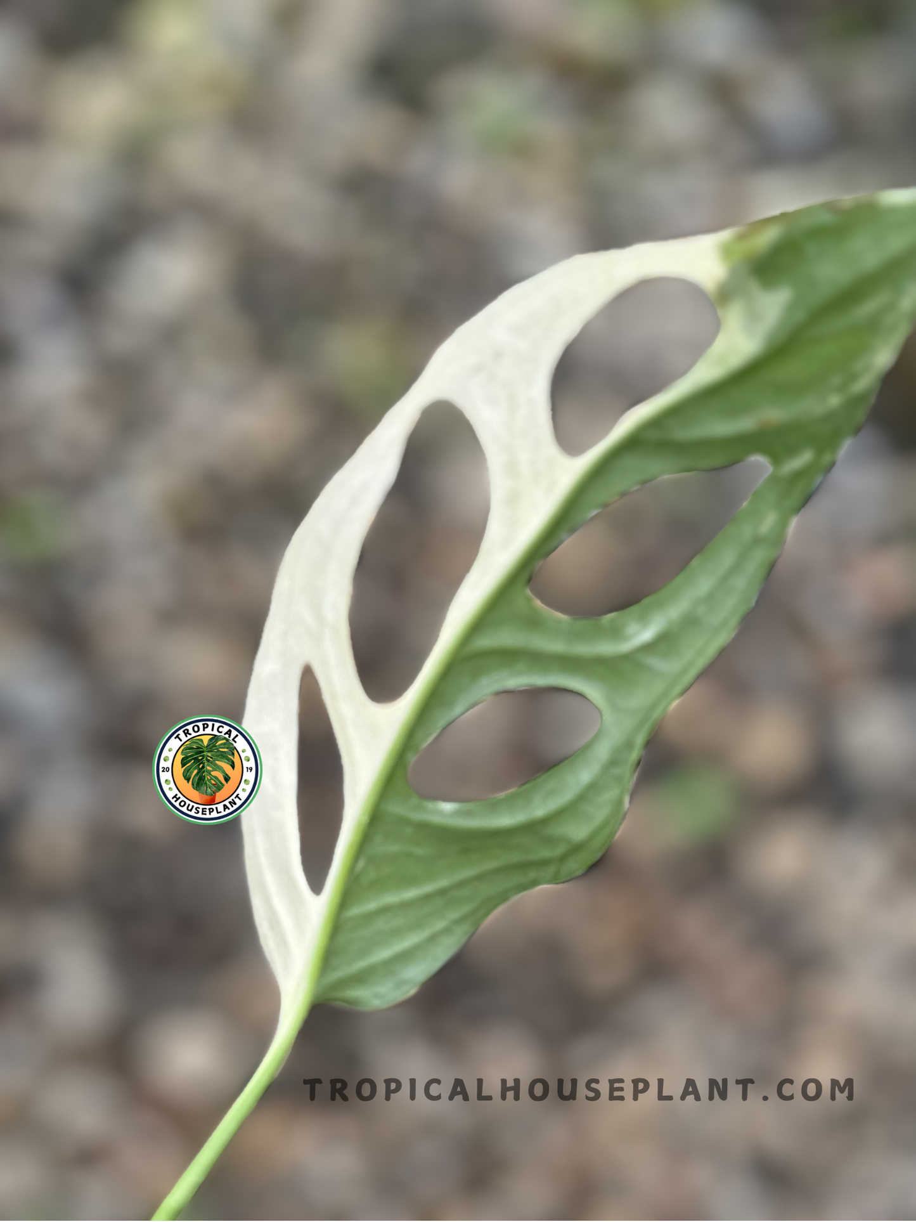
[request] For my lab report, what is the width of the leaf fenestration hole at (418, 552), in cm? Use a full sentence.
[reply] To fit around the leaf fenestration hole at (418, 552), the fingers should spread 1.9cm.
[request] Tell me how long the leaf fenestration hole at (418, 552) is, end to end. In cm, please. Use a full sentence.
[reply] The longest visible dimension of the leaf fenestration hole at (418, 552) is 5.2cm.
